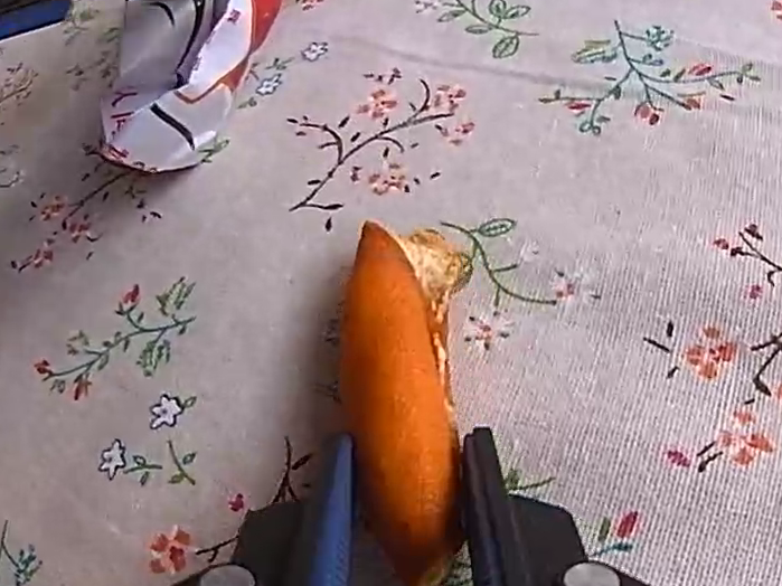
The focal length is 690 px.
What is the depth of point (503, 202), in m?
0.157
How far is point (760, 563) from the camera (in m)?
0.100
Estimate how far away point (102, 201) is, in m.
0.200
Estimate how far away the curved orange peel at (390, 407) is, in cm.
11.7
